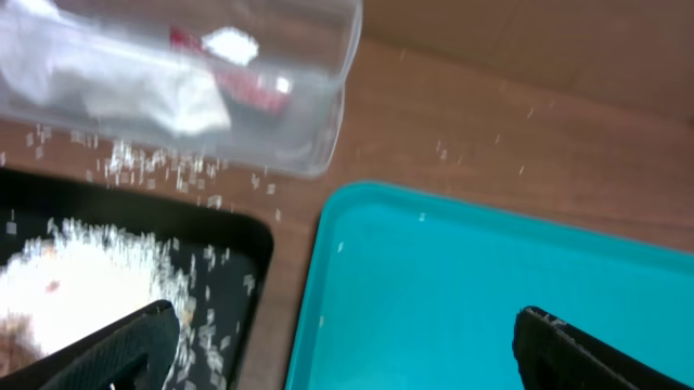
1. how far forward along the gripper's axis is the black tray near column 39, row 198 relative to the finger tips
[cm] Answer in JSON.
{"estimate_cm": 14.4}
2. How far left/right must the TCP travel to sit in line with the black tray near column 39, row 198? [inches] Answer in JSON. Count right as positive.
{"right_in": -8.4}
